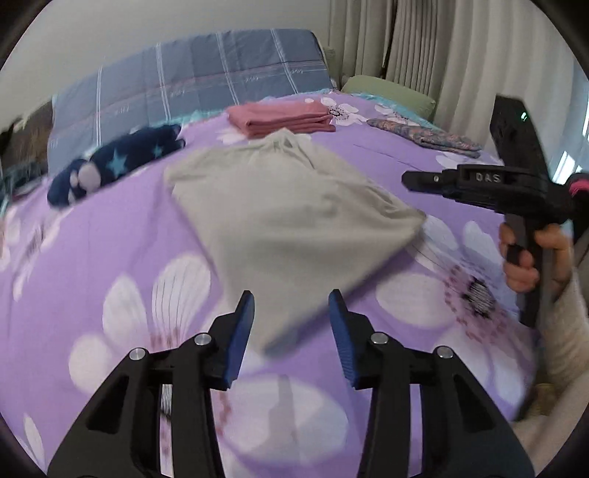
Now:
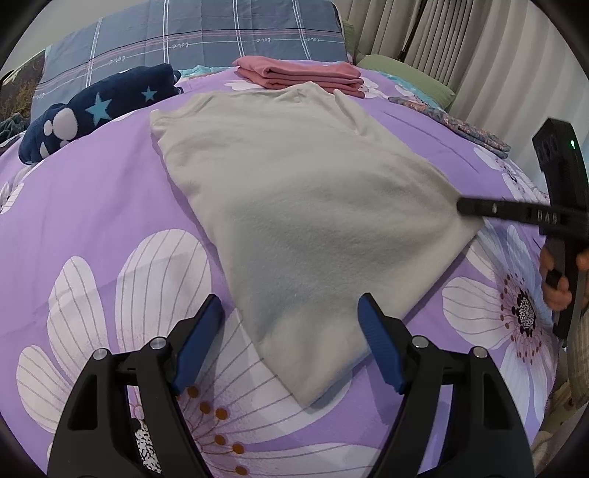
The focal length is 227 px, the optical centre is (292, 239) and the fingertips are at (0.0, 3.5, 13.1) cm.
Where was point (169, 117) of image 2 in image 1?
[178, 173]
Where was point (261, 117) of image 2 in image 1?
[246, 167]
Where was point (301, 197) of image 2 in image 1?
[276, 226]
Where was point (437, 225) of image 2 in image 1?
[380, 234]
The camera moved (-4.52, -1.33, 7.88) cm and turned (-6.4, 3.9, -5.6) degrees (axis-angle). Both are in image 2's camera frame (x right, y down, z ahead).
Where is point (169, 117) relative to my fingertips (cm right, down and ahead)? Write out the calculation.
Same point in image 1: (178, 173)
Lens distortion: too large to triangulate
Depth by eye: about 19.9 cm
Right of the camera: about -13.6 cm
Down from the camera: about -13.5 cm
From the fingertips = (right, down, depth) - fingertips = (-13.6, -13.5, 19.9) - (0.0, 3.5, 13.1) = (-13.6, -17.0, 6.8) cm
Would the fingertips close on that exact spot? no
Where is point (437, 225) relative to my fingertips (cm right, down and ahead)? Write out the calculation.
Same point in image 1: (380, 234)
Lens distortion: too large to triangulate
Depth by eye: about 15.7 cm
Right of the camera: about 11.8 cm
Down from the camera: about -1.1 cm
From the fingertips = (right, down, depth) - fingertips = (11.8, -1.1, 15.7) - (0.0, 3.5, 13.1) = (11.8, -4.6, 2.6) cm
Would the fingertips close on that exact spot? no
